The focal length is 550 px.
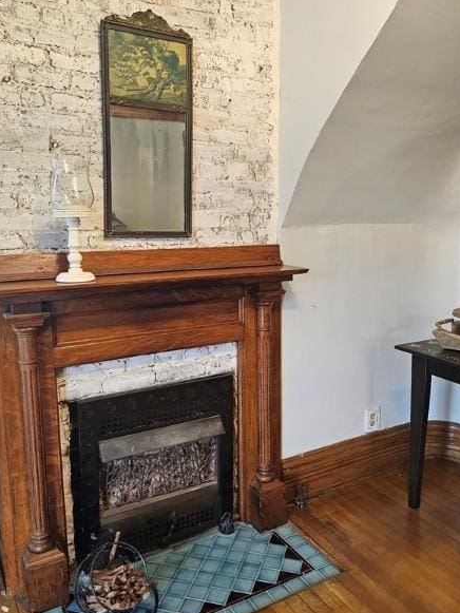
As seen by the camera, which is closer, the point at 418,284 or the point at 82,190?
the point at 82,190

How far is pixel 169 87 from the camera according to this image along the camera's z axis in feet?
6.94

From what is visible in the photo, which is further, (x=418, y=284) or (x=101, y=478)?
(x=418, y=284)

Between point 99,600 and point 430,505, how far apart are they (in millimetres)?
1572

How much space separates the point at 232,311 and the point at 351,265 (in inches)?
27.4

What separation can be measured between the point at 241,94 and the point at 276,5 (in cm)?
41

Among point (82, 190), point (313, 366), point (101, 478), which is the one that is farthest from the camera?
point (313, 366)

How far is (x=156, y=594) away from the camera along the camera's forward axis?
77.8 inches

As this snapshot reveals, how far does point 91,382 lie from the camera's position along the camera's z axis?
213 centimetres

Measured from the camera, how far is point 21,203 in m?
1.93

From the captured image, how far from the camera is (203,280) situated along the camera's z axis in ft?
6.86

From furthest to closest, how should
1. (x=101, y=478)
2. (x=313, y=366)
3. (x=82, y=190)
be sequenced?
(x=313, y=366) > (x=101, y=478) > (x=82, y=190)

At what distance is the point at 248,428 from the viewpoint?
2.46 meters

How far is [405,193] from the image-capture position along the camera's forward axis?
2.65 meters

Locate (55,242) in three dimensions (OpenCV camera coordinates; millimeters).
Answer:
(-623, -231, 1998)

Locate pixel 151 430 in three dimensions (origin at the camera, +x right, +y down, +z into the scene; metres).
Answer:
(-0.31, 0.50, 2.22)

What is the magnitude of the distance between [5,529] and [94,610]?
443 mm

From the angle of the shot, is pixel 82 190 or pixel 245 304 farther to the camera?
pixel 245 304

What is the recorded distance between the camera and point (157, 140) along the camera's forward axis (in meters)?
2.12

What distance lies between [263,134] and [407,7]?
2.51ft

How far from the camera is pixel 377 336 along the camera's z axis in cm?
281

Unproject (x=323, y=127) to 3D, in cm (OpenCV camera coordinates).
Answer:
(37, -70, 214)

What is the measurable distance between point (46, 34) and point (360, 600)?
90.3 inches
